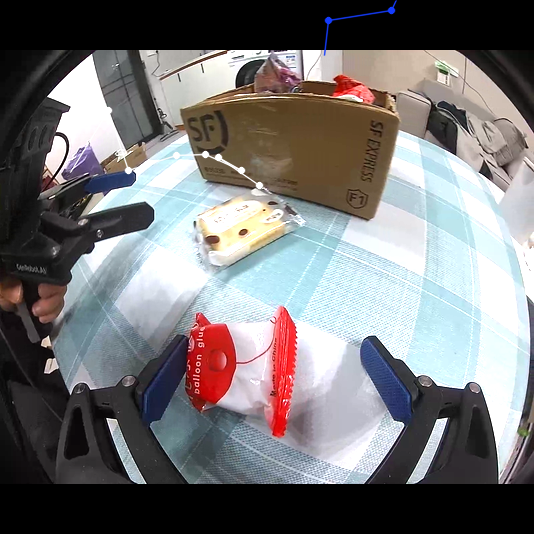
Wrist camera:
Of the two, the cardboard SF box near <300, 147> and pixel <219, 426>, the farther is the cardboard SF box near <300, 147>.
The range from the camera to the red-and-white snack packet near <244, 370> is 3.8 inches.
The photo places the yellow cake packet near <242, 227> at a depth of 6.6 inches.
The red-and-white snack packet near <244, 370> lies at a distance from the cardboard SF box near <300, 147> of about 6.8 inches.
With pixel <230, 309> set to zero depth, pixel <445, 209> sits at 1.7 inches.
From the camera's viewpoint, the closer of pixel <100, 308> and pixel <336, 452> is pixel <336, 452>.
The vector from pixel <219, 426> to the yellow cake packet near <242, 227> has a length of 6.1 inches.
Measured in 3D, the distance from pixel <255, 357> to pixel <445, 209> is 11.4 inches.
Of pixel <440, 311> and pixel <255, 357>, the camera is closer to pixel <255, 357>.
